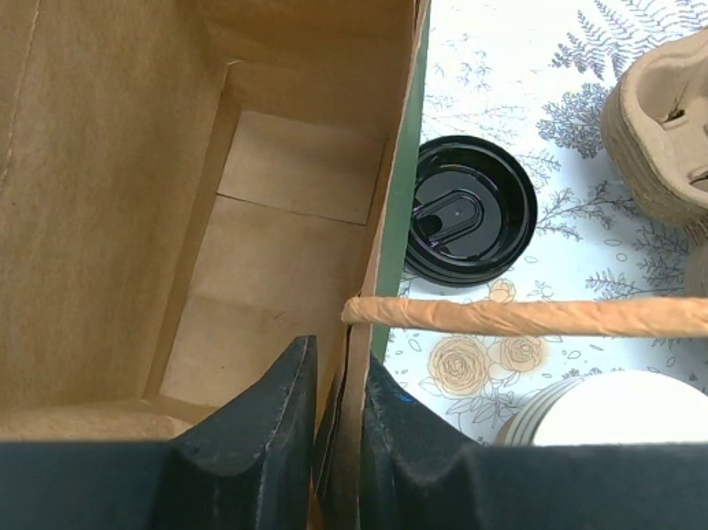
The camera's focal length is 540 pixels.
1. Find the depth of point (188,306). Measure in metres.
approximately 0.310 m
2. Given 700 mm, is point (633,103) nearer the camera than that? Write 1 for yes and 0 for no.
1
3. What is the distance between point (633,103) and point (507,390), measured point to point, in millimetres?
approximately 184 mm
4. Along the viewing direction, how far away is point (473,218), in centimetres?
approximately 34.2 cm
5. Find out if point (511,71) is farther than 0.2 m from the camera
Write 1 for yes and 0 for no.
1
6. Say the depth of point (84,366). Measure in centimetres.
approximately 22.2 cm
